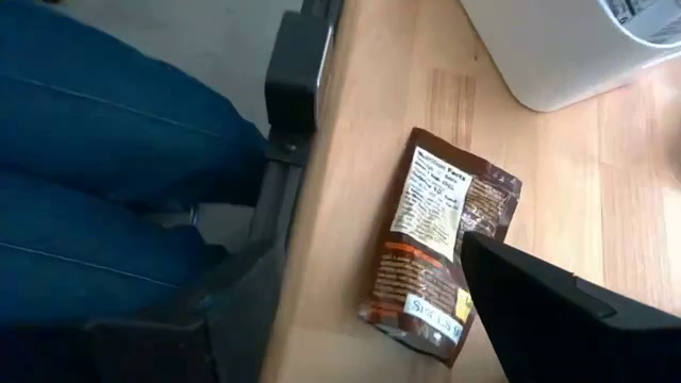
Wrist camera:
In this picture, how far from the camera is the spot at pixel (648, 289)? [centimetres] 21.9 centimetres
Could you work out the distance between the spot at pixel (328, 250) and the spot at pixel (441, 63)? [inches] 6.0 inches
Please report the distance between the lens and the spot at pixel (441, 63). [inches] 9.6 inches
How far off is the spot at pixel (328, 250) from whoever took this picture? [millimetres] 200 millimetres
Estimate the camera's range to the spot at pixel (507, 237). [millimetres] 216 millimetres
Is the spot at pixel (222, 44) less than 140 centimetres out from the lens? Yep
